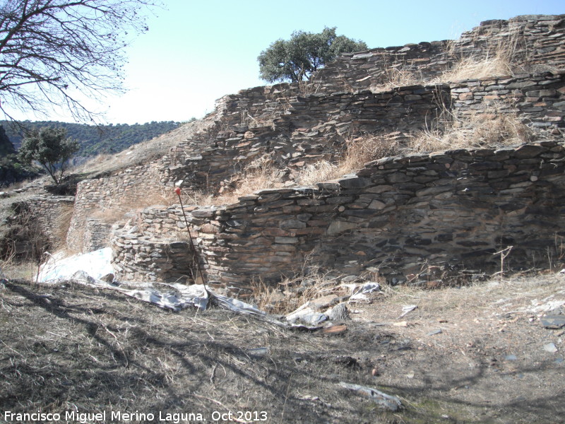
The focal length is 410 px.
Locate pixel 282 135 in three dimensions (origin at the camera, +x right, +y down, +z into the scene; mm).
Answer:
(7, -1515, 8180)

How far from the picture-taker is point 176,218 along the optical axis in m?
6.66

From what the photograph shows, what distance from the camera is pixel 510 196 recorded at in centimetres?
540

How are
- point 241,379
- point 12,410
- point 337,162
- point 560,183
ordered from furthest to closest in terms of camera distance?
point 337,162, point 560,183, point 241,379, point 12,410

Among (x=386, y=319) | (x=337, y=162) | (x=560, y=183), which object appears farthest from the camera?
(x=337, y=162)

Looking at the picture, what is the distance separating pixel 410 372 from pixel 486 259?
2.92m

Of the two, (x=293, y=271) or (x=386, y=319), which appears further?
(x=293, y=271)

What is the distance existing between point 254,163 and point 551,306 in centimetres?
576

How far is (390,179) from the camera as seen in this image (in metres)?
5.53

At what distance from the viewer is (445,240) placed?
5.46 metres

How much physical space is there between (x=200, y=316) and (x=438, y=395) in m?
2.23

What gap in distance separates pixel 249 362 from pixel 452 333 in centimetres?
188

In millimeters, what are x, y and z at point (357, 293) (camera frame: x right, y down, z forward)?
(923, 1011, 5125)

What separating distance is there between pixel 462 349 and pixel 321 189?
278 centimetres

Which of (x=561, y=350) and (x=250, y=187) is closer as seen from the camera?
(x=561, y=350)

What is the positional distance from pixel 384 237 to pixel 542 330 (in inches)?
91.2

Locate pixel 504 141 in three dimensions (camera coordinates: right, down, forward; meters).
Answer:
(3.12, -0.99, 5.81)

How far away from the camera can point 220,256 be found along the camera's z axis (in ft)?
19.5

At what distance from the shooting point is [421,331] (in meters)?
3.85

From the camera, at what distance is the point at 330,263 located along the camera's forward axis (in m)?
5.61

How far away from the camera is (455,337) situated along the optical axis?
3.61 m

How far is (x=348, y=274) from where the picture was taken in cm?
555

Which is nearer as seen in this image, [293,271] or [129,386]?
[129,386]
